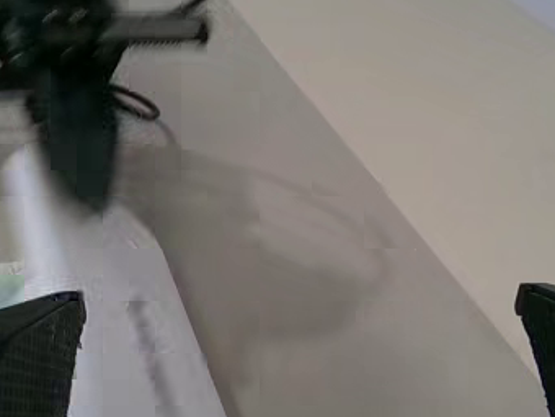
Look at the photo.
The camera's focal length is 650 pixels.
What's the distance from my viewpoint to the spot at pixel (268, 367)? Tell me briefly.
=> The depth of the spot at pixel (268, 367) is 27.5cm.
Looking at this photo, is the spot at pixel (75, 17) farther from the camera than the spot at pixel (279, 229)? Yes or no?
=> No.
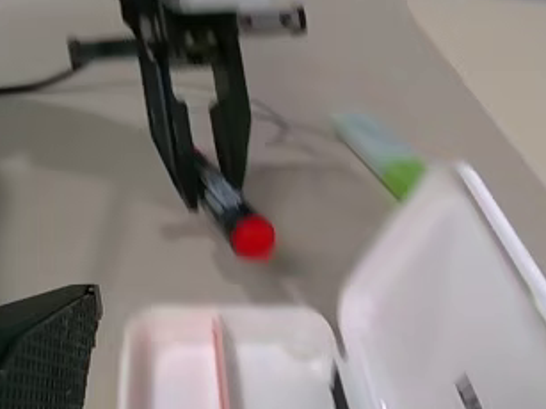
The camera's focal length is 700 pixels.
What's the distance from my viewpoint to the spot at pixel (255, 365)? Tell me briefly.
=> The depth of the spot at pixel (255, 365) is 29.5cm.
Looking at this photo, is the spot at pixel (360, 194) farther from the camera than the spot at pixel (514, 393)? Yes or no?
=> Yes.
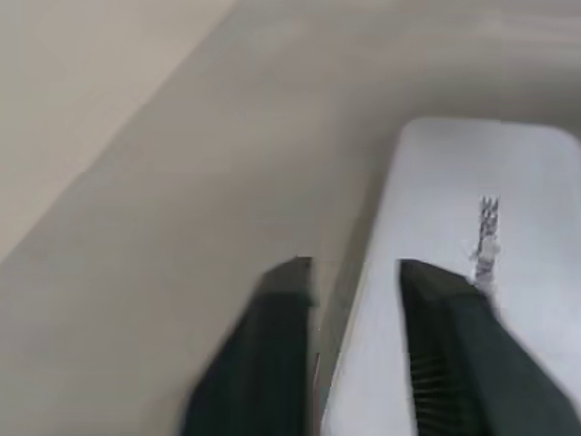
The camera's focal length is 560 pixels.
What's the distance from my viewpoint to the spot at pixel (467, 270)? Tell me briefly.
=> The depth of the spot at pixel (467, 270) is 17.7cm.
Looking at this photo, is the spot at pixel (420, 405) farther from the camera than the spot at pixel (275, 65)? Yes or no?
=> No.
